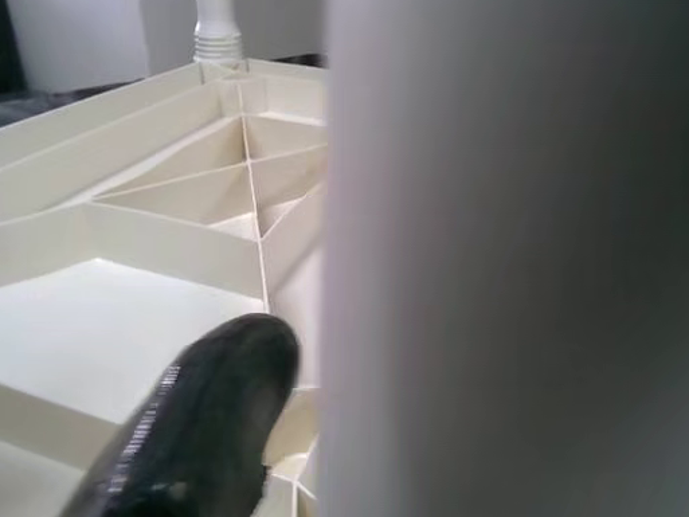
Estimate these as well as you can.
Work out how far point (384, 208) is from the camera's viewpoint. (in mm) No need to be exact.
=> Looks like 47 mm.
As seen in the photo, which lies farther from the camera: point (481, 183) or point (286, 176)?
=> Point (286, 176) is further.
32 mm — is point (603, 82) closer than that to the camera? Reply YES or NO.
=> NO
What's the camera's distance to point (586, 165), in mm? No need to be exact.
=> About 45 mm from the camera.
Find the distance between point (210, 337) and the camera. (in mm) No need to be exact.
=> Depth: 84 mm.
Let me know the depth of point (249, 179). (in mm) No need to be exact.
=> 335 mm or so.
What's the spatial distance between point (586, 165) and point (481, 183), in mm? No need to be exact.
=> They're about 9 mm apart.
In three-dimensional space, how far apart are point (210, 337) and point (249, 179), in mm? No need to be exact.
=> Roughly 261 mm in a straight line.
